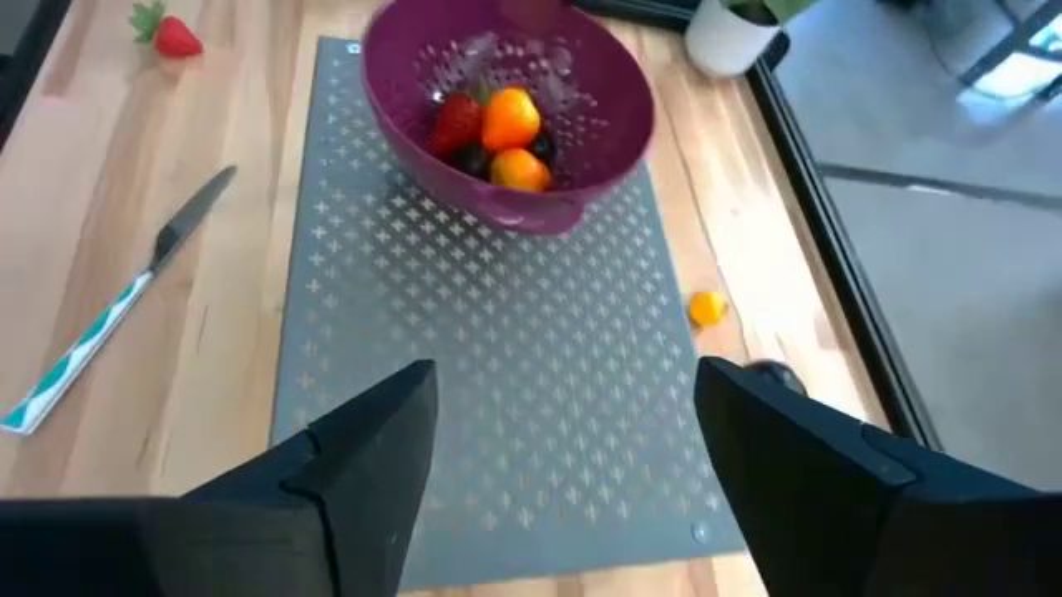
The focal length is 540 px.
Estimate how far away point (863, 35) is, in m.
2.69
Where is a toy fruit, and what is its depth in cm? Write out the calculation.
Location: (510, 115)
Endpoints: (511, 88), (511, 148)
Span in pixels = 148 - 88 = 60 px
Actual span: about 3.2 cm
Depth = focal length * actual span / span in pixels = 540 * 3.2 / 60 = 28.8 cm
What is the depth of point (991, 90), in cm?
274.6
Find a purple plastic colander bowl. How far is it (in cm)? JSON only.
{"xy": [528, 43], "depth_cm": 32.3}
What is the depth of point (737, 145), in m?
0.63
